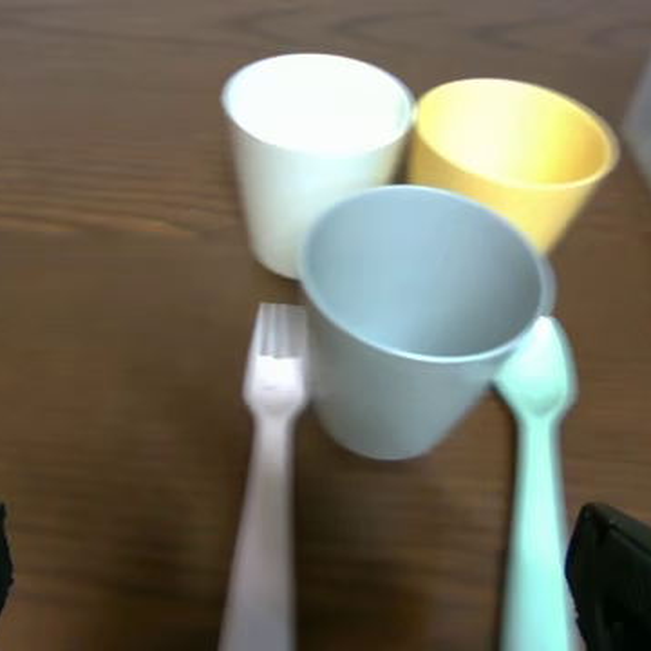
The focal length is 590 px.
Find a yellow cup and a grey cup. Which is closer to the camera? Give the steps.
Yellow cup: pixel (516, 147), depth ≈ 26.4 cm
Grey cup: pixel (427, 279), depth ≈ 22.4 cm
Depths: 22.4 < 26.4
Answer: grey cup
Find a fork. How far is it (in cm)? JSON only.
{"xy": [259, 612], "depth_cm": 19.1}
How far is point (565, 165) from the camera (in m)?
0.248
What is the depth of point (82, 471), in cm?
22.4
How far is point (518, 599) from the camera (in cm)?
19.3
